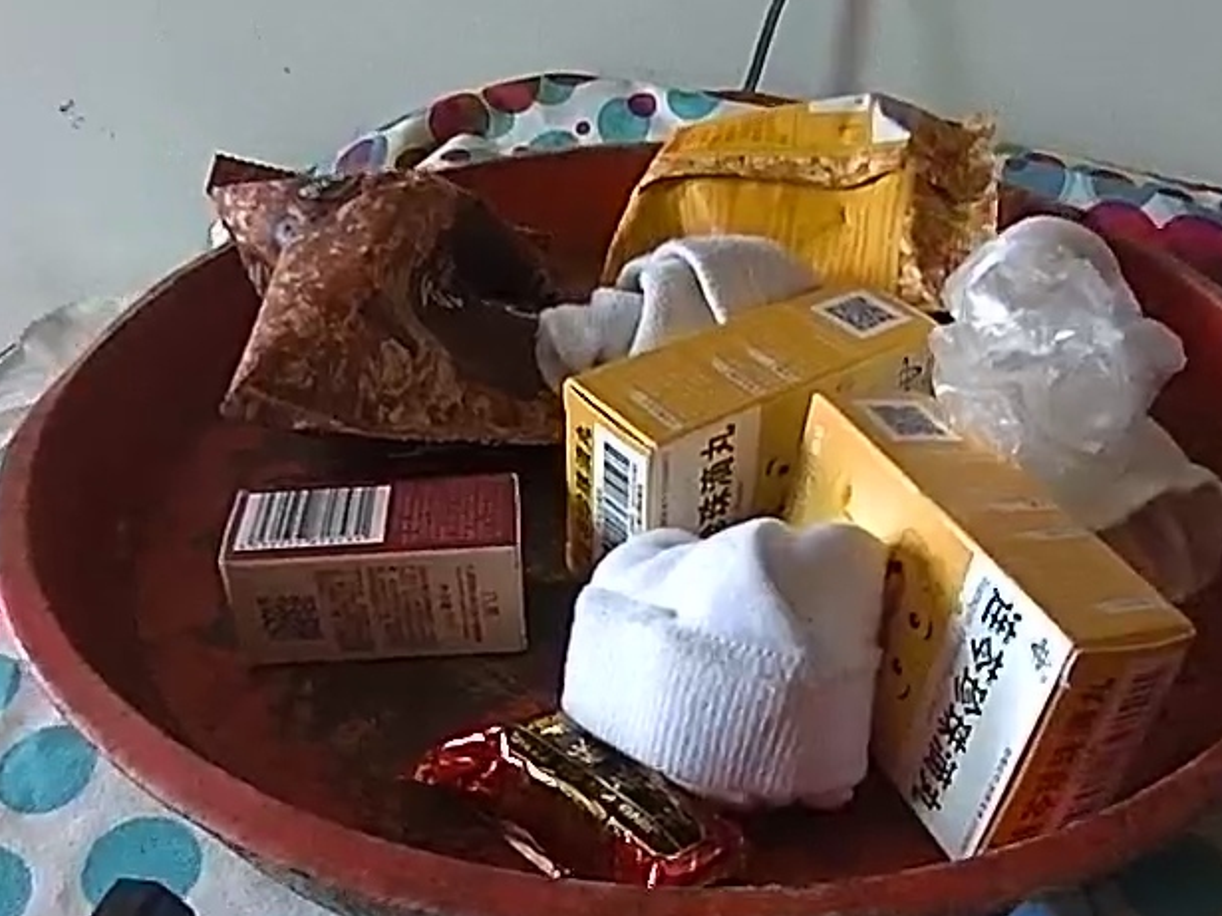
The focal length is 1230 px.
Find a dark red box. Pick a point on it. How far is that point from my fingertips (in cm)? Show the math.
Where the fingertips would meet: pixel (595, 873), depth ≈ 13.1 cm
Dark red box: pixel (378, 563), depth ≈ 24.7 cm
Forward = object depth − fingertip depth = 24.7 − 13.1 = 11.6 cm
Right of the fingertips ≈ -4.4 cm
Down from the fingertips ≈ -3.3 cm
Distance = √(forward² + right² + down²) = √(11.6² + (-4.4)² + (-3.3)²) = 12.8 cm
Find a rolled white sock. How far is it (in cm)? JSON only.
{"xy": [718, 676], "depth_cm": 19.6}
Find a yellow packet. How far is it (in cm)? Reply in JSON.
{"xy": [777, 197], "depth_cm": 33.6}
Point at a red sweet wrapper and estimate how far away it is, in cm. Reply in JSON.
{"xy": [579, 805], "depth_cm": 20.4}
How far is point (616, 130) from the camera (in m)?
0.510
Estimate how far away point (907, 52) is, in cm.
52.2
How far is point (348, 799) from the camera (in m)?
0.231
